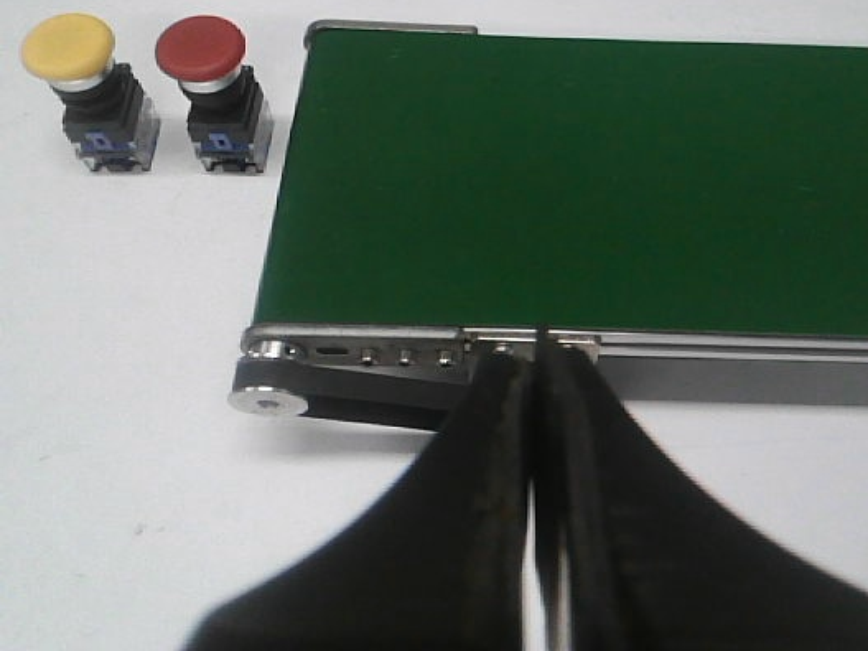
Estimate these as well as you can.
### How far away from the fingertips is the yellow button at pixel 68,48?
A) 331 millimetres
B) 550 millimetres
A

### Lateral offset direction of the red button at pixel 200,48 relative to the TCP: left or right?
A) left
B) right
A

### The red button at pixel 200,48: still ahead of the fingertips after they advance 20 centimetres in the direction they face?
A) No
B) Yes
B

